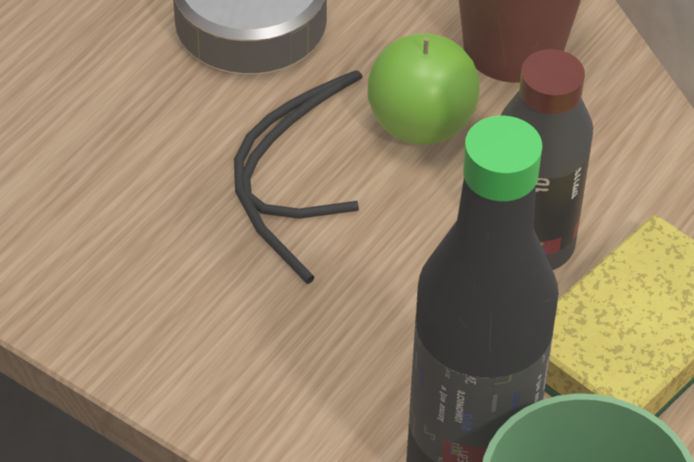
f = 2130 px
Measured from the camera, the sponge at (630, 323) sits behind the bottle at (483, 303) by 0.155 m.
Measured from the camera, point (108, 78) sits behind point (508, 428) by 0.264 m.
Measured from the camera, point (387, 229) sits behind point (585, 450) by 0.166 m.
